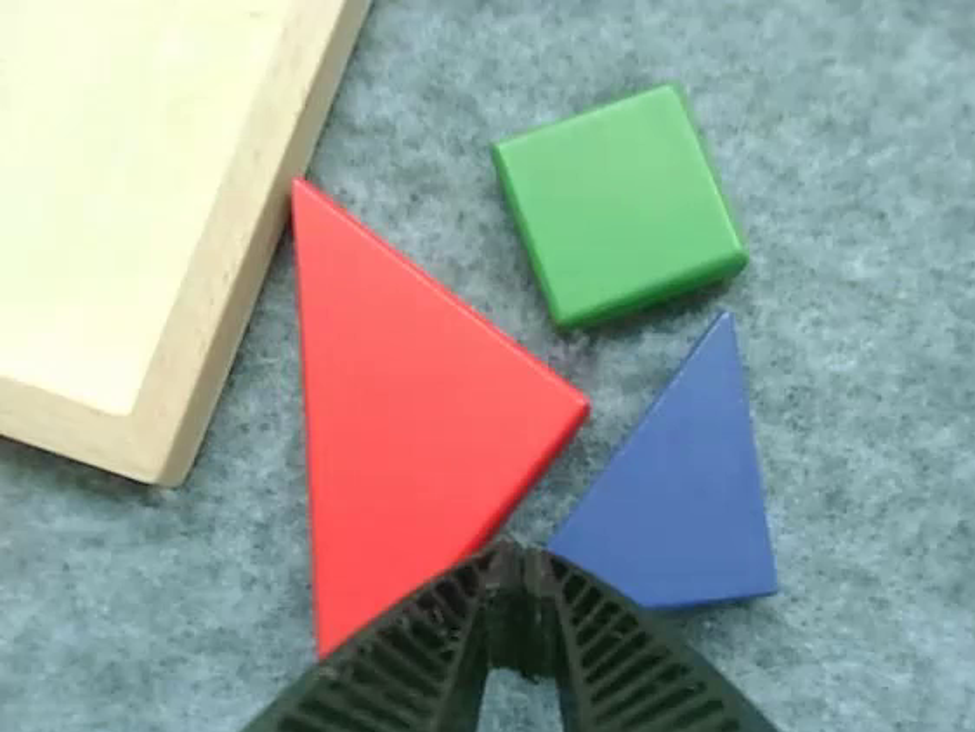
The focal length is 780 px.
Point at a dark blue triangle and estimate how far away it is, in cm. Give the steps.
Location: (680, 477)
Opposite edges: (635, 429), (770, 530)
Size in pixels = sqrt((770 - 635)^2 + (530 - 429)^2) = 169 px
True size ≈ 2.7 cm
Distance from the camera = focal length * true size / size in pixels = 780 * 2.7 / 169 = 12.5 cm
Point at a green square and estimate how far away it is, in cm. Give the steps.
Location: (616, 203)
Opposite edges: (584, 113), (655, 303)
Size in pixels = sqrt((655 - 584)^2 + (303 - 113)^2) = 203 px
True size ≈ 3.5 cm
Distance from the camera = focal length * true size / size in pixels = 780 * 3.5 / 203 = 13.4 cm
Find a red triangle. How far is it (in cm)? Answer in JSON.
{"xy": [403, 418], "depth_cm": 13.0}
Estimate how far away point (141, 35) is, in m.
0.151
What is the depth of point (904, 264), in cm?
13.8
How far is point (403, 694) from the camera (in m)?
0.091
